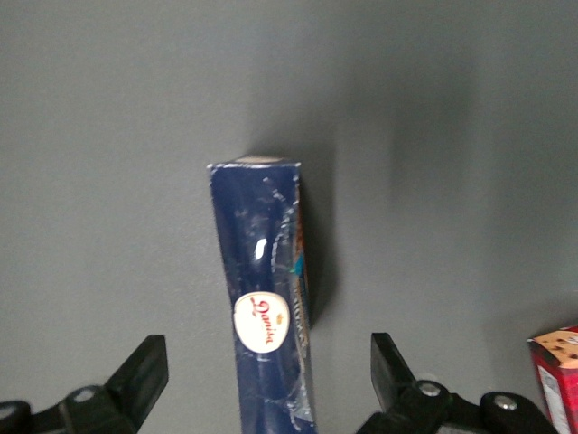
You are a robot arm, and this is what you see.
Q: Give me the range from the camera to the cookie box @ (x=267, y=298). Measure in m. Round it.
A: 0.14 m
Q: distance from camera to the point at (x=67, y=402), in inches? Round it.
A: 4 in
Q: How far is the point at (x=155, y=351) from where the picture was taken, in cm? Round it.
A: 14 cm
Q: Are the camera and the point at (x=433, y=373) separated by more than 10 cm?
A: yes
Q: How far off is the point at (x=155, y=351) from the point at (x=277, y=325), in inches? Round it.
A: 2 in
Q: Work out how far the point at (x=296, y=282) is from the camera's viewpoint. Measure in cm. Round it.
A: 16 cm
